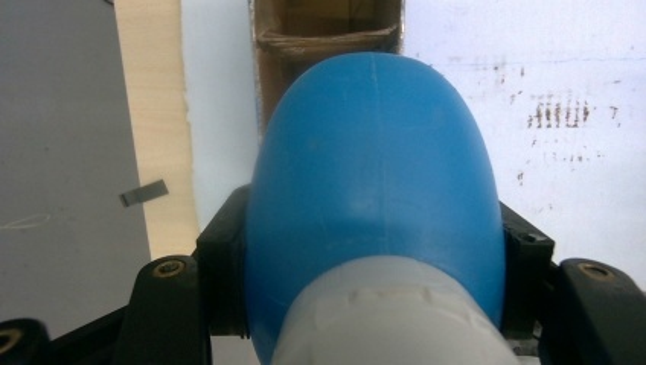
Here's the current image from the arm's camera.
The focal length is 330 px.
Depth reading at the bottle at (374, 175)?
approx. 7.2 centimetres
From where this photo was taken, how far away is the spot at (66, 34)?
approx. 96.0 centimetres
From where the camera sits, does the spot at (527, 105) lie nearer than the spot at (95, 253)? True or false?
true
